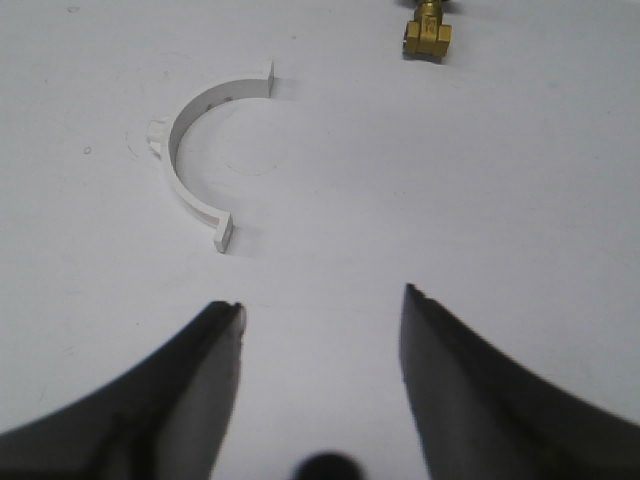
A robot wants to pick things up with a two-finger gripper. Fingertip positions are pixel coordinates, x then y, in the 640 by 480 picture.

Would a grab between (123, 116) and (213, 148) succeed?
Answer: Yes

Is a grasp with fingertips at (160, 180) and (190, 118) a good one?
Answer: No

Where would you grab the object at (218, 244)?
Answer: [[134, 126], [197, 138]]

